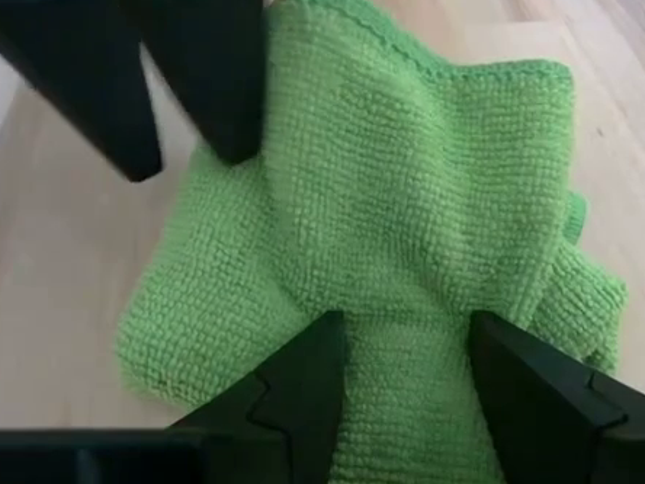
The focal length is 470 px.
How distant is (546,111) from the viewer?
104 millimetres

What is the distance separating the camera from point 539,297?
0.329 ft

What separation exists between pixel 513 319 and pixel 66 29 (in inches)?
4.99

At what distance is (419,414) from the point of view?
0.314 feet

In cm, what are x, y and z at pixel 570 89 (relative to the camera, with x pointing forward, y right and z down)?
(10.7, 5.9, -3.6)

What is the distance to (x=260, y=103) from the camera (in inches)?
4.27

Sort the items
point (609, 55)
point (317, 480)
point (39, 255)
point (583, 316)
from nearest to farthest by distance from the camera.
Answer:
1. point (317, 480)
2. point (583, 316)
3. point (39, 255)
4. point (609, 55)

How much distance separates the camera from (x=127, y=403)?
0.125m

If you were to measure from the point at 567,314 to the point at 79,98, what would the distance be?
0.130 m

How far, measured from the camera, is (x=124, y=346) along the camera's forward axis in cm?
11.1

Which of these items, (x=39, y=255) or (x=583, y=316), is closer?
(x=583, y=316)

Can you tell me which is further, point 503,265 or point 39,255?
point 39,255

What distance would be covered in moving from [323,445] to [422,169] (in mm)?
60

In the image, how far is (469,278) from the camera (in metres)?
0.104

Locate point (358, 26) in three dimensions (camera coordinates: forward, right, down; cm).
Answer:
(11.0, 0.8, -5.0)

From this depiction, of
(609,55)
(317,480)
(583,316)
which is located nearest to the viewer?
(317,480)

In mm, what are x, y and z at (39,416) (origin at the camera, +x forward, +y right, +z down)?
(125, -70, 44)

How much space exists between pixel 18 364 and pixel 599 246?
0.554 feet

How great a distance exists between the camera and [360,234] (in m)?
0.109

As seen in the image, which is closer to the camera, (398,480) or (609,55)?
(398,480)

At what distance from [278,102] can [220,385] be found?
0.065 metres

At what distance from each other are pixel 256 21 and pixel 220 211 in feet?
0.140

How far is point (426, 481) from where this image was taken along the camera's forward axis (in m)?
0.090
